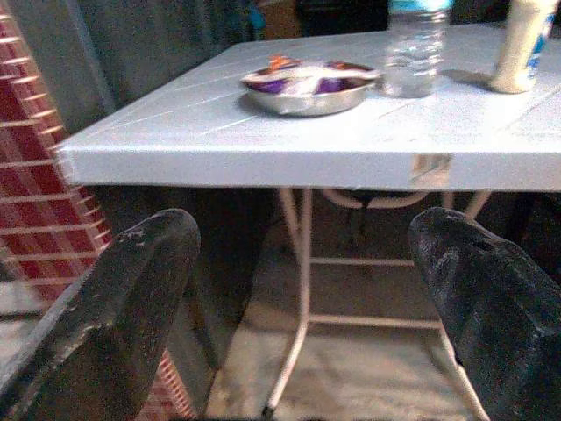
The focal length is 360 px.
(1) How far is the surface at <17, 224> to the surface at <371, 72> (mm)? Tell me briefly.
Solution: It comes to 501 millimetres.
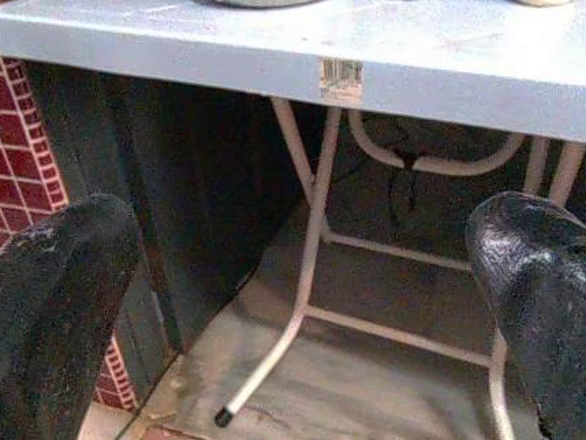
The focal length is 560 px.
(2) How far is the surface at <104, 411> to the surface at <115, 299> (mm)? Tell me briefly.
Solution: It comes to 1007 millimetres.
